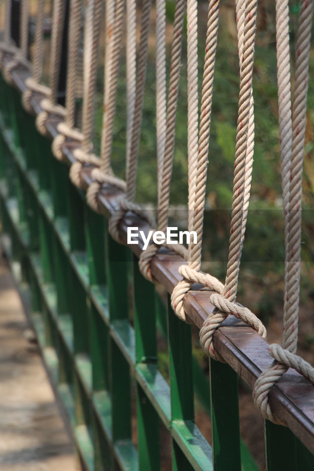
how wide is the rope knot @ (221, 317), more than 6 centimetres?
Yes
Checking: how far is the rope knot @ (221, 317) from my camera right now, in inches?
Its depth is about 53.6 inches.
